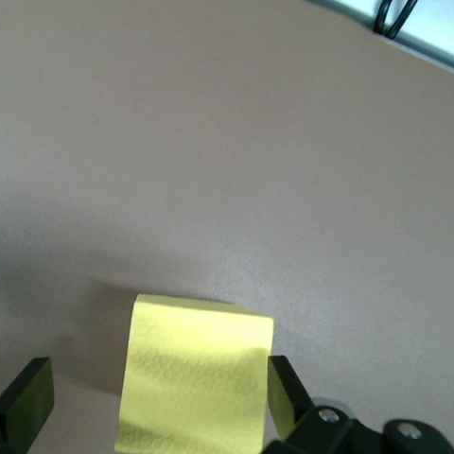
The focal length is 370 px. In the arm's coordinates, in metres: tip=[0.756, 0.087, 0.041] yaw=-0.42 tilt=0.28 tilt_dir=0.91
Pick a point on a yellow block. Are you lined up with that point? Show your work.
Yellow block: at (196, 374)
Where the gripper would land: (160, 361)
Offset right in the image ≈ 0.014 m
Offset up in the image ≈ -0.001 m
Image right, in the arm's axes = (cos(yaw), sin(yaw)) = (cos(-0.42), sin(-0.42)) = (0.913, -0.408)
Image up, in the arm's axes = (-sin(yaw), cos(yaw)) = (0.408, 0.913)
Move = offset right × image right + offset up × image up = 0.014 × (0.913, -0.408) + (-0.001) × (0.408, 0.913) = (0.012, -0.007) m
Target = tip + move = (0.756, 0.087) + (0.012, -0.007) = (0.768, 0.080) m
Distance to move = √(0.012² + (-0.007)²) = 0.014 m
Lined up (within 0.02 m)? 0.014 < 0.02, so yes
